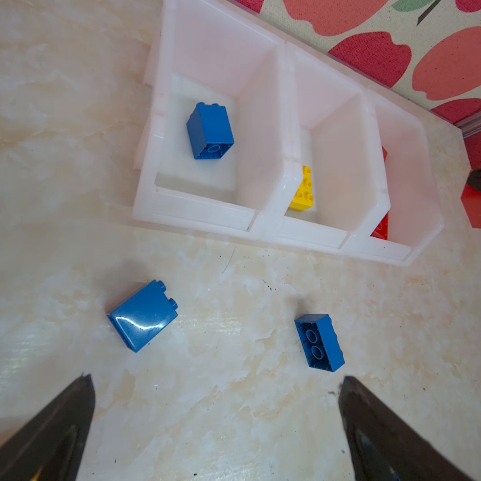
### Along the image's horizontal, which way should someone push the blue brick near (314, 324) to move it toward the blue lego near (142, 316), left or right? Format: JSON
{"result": "left"}

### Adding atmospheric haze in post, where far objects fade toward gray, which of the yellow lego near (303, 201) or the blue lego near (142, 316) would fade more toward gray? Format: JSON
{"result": "the yellow lego"}

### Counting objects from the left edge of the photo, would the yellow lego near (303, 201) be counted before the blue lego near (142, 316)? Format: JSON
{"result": "no"}

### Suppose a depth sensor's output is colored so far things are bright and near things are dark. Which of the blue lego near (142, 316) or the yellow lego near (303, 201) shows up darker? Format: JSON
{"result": "the blue lego"}

